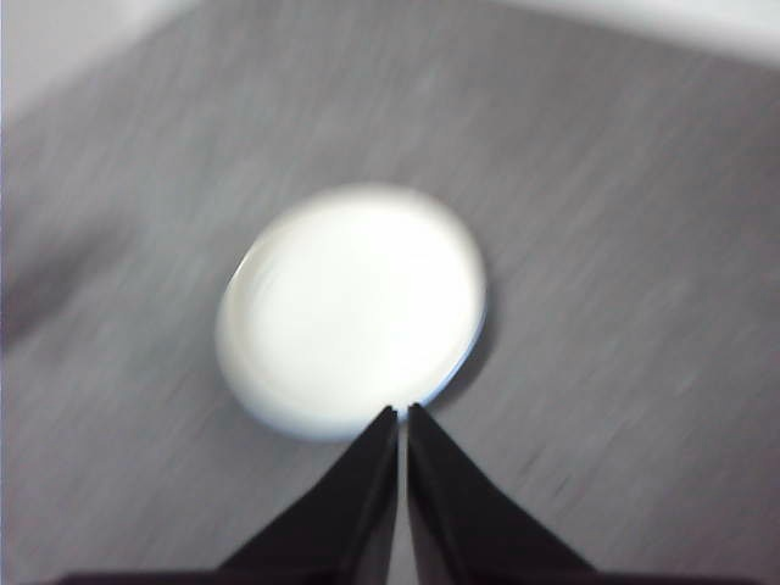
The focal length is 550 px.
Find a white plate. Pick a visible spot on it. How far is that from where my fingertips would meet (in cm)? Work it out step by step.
Where the fingertips would meet: pixel (404, 422), depth ~ 12.3 cm
White plate: pixel (350, 316), depth ~ 45.3 cm
Ahead = object depth - fingertip depth = 45.3 - 12.3 = 33.0 cm
Right of the fingertips ~ -4.2 cm
Down from the fingertips ~ -0.9 cm
Straight-line distance = sqrt(ahead**2 + right**2 + down**2) = sqrt(33.0**2 + (-4.2)**2 + (-0.9)**2) = 33.3 cm
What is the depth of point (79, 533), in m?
0.375
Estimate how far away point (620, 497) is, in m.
0.353
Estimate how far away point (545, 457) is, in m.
0.372
